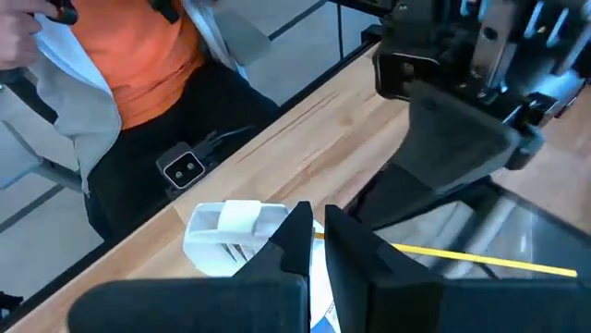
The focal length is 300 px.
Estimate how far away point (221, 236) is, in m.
0.14
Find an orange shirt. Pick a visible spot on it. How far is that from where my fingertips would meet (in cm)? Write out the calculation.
Where the fingertips would meet: at (326, 218), depth ≈ 10.9 cm
Orange shirt: at (142, 50), depth ≈ 48.8 cm
Ahead = object depth - fingertip depth = 48.8 - 10.9 = 37.9 cm
Right of the fingertips ≈ -26.4 cm
Down from the fingertips ≈ -21.0 cm
Straight-line distance = √(ahead² + right² + down²) = √(37.9² + (-26.4)² + (-21.0)²) = 50.7 cm
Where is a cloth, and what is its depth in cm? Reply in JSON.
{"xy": [220, 105], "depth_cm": 49.5}
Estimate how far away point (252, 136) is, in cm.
42.7
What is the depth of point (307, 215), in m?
0.09
